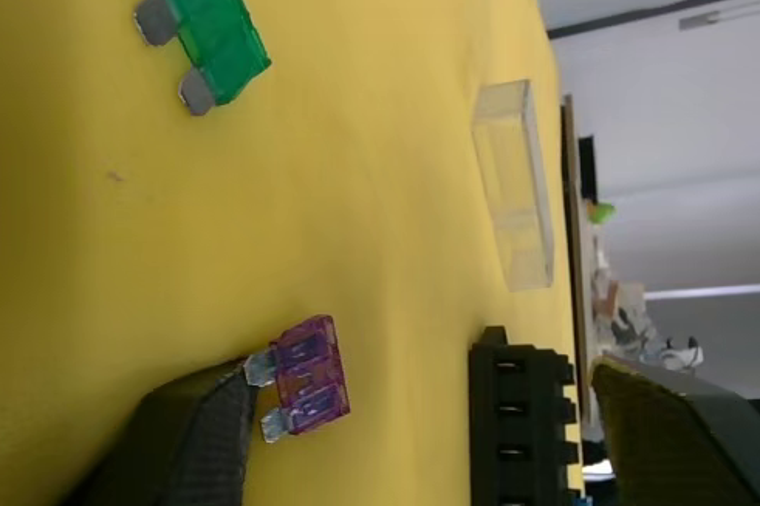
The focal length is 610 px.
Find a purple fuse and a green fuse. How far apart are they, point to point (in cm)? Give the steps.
Purple fuse: pixel (307, 395), depth ≈ 9.9 cm
Green fuse: pixel (201, 36), depth ≈ 8.5 cm
Difference in the image plane ≈ 5.4 cm
Depth difference = 9.9 − 8.5 = 1.4 cm
Total distance = √(difference in the image plane² + depth difference²) = √(5.4² + 1.4²) = 5.6 cm
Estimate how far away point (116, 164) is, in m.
0.07
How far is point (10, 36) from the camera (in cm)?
6.3
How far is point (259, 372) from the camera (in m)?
0.09
